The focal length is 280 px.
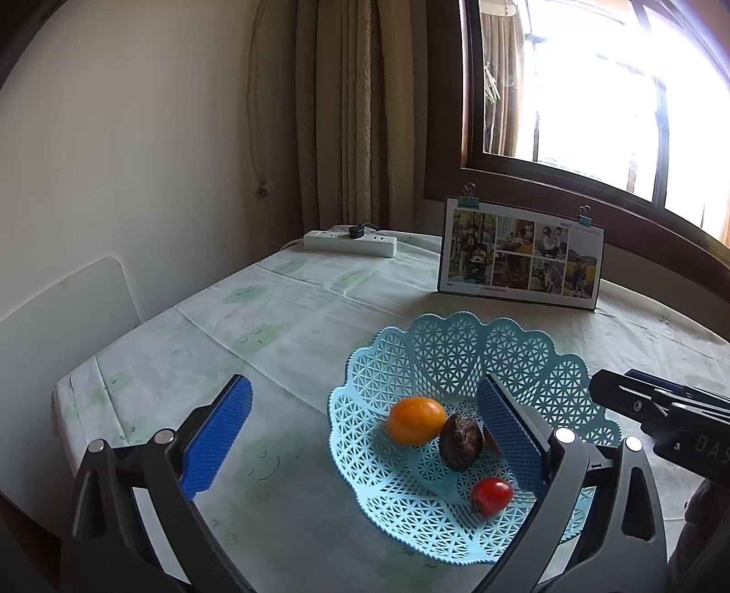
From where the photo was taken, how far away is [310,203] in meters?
0.871

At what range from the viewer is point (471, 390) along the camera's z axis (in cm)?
24.0

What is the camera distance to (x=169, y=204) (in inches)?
21.67

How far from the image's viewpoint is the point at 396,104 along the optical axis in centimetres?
65.5

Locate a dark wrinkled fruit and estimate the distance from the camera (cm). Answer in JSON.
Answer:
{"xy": [461, 440], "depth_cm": 16.4}

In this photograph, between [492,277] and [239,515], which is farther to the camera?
[492,277]

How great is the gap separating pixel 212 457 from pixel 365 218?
80.1 centimetres

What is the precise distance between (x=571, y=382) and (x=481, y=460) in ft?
0.347

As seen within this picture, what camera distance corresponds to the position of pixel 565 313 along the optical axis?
1.180ft

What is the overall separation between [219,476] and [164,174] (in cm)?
67.3

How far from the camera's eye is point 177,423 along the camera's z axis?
19.7 centimetres

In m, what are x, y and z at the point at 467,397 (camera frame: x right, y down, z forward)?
(0.097, 0.091, 0.236)

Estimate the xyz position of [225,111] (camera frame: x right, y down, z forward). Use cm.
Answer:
(-37.8, -51.6, 57.7)

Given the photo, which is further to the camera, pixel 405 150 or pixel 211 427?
pixel 405 150

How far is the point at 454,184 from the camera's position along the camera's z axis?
0.793m

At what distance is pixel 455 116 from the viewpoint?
0.686 metres

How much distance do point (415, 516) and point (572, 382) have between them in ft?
0.568

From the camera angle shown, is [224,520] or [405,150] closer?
[224,520]
